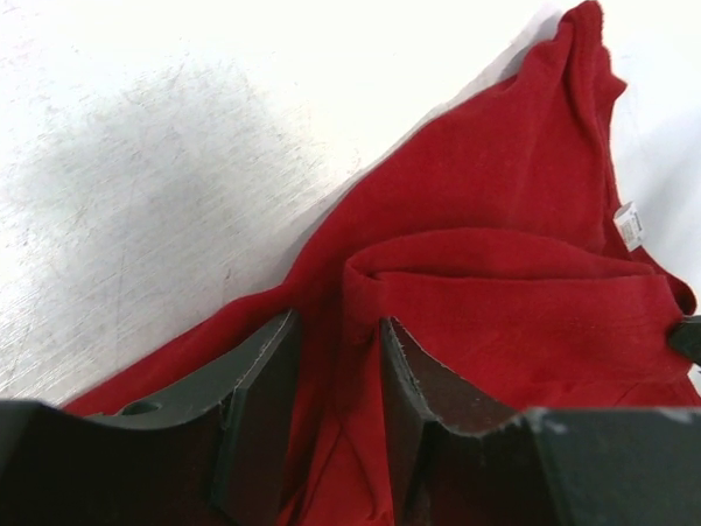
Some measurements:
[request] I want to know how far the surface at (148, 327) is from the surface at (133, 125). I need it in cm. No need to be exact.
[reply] 6
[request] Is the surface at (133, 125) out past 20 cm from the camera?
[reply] No
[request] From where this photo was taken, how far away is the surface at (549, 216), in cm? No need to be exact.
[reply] 22
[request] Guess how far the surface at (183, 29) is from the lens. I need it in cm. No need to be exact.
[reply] 14
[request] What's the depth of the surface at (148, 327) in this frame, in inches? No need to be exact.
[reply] 6
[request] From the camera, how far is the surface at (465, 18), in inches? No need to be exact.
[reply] 8
